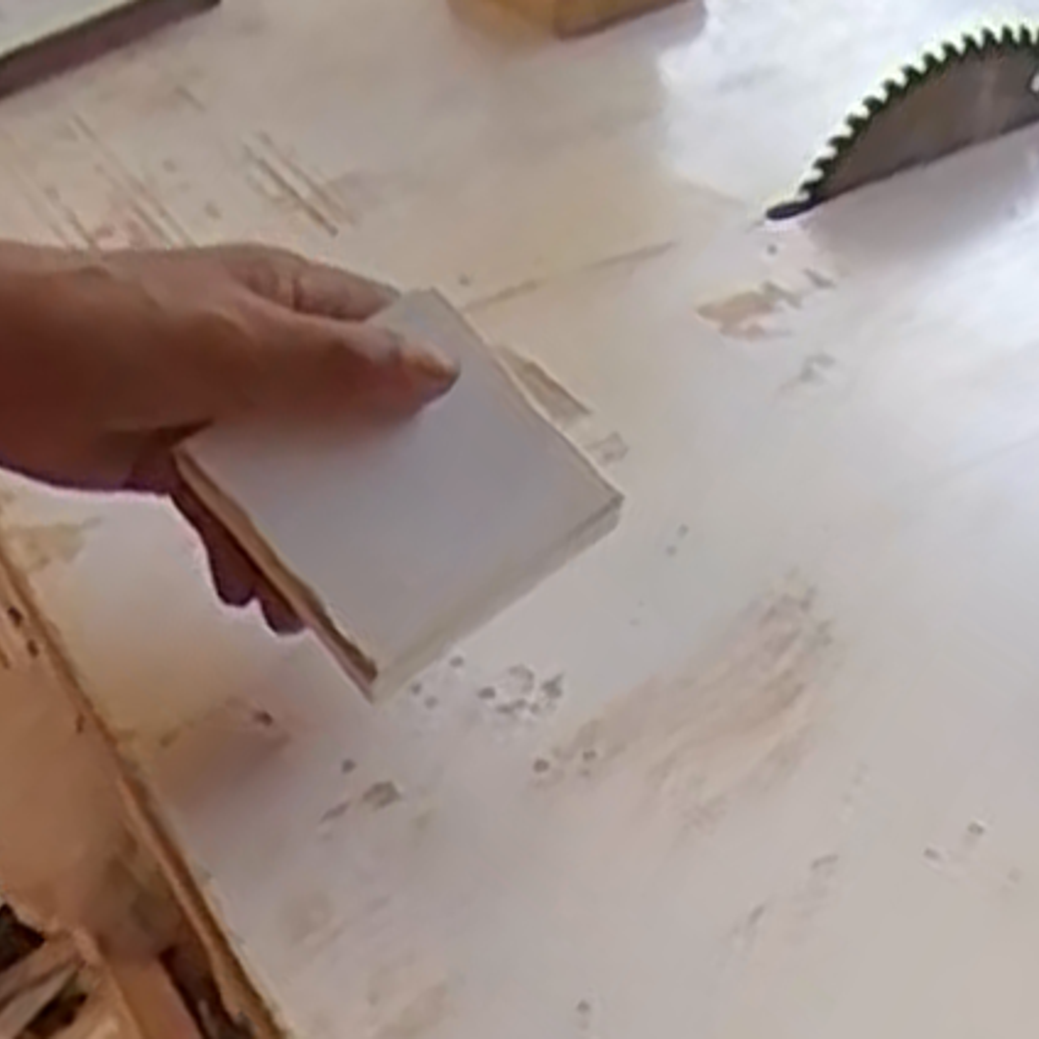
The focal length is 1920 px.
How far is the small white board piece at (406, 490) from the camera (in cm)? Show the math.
Edges: (273, 584), (529, 395)
Physical size ≈ 7.8 cm
Size in the image = √((529 − 273)² + (584 − 395)²) = 318 px
Depth = focal length × physical size / size in the image = 1920 × 7.8 / 318 = 47.1 cm
